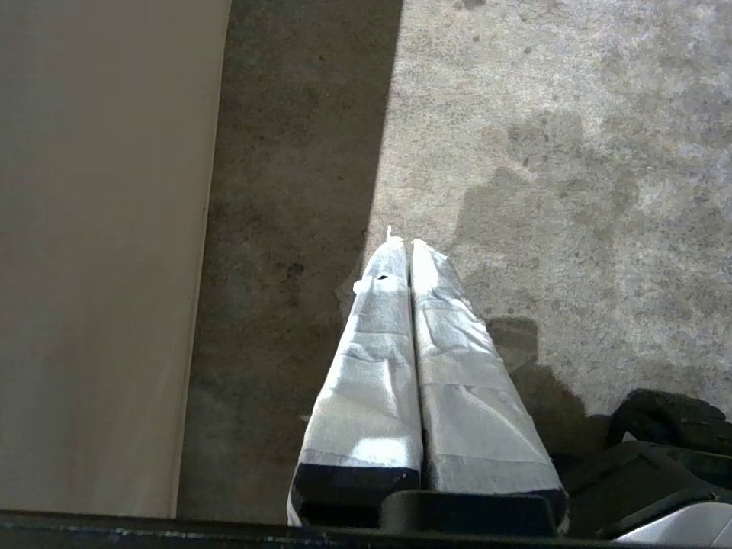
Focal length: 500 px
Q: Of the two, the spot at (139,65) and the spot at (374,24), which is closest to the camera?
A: Closer: the spot at (139,65)
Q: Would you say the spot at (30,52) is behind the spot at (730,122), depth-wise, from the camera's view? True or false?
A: false
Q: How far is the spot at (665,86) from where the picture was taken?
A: Maybe 51.7 centimetres.
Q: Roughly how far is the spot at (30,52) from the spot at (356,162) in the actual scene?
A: Best guess: 40.3 centimetres.
